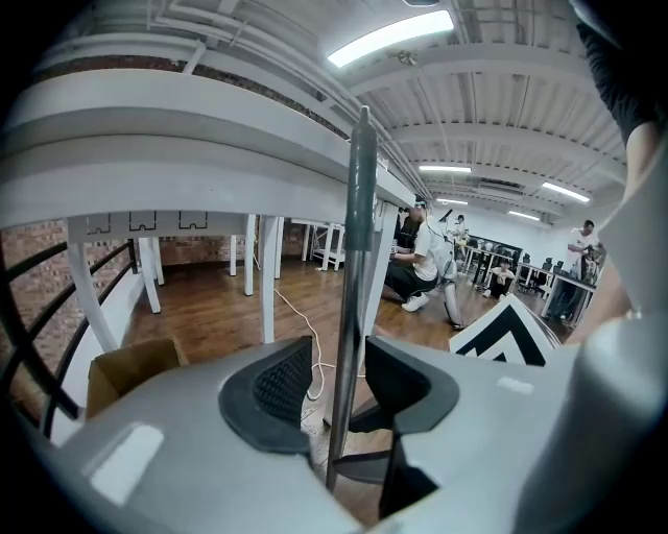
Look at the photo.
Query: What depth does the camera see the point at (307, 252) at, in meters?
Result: 2.511 m or so.
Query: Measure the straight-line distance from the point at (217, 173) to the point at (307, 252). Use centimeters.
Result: Just about 246.5 cm.
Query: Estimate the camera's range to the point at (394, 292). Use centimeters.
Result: Close to 179.0 cm.
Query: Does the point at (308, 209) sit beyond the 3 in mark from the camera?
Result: Yes.
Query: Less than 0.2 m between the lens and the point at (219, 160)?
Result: Yes.
